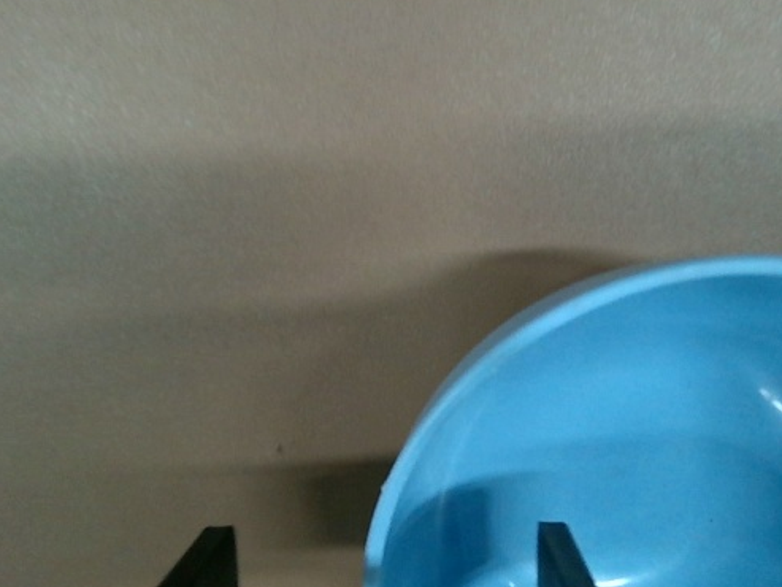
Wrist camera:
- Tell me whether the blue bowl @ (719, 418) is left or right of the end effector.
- My answer: right.
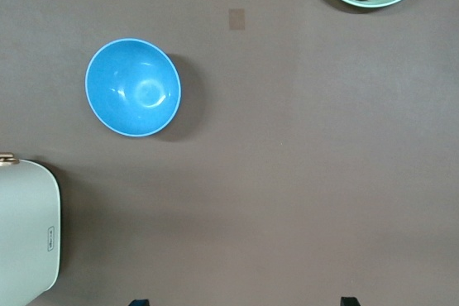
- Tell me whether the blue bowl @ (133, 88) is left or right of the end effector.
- My answer: left.
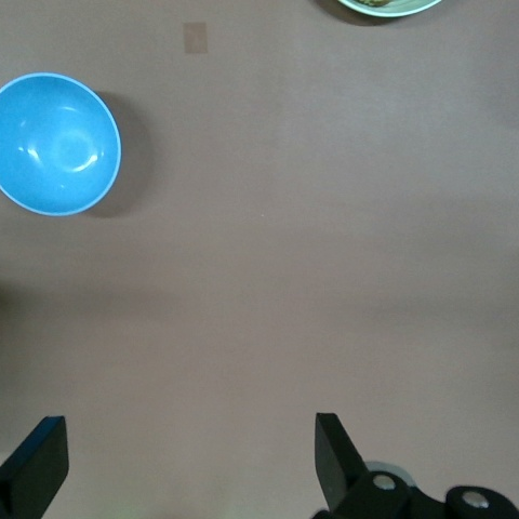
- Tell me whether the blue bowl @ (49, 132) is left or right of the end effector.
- My answer: left.
